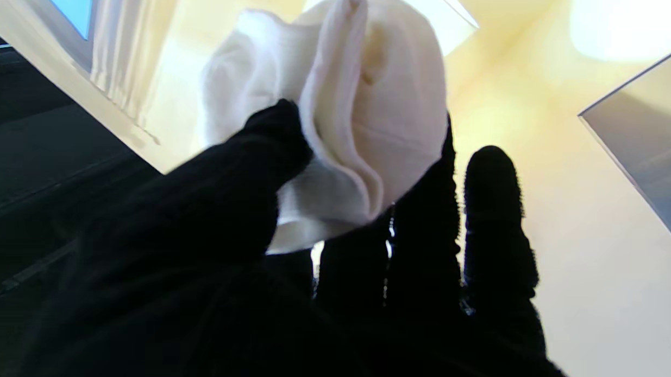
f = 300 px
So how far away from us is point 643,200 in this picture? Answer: 44.4 cm
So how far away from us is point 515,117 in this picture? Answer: 44.5 cm
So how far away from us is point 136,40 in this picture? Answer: 51.2 cm
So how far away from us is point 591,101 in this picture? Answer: 42.1 cm
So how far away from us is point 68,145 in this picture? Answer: 191.3 cm
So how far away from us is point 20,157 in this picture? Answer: 170.3 cm
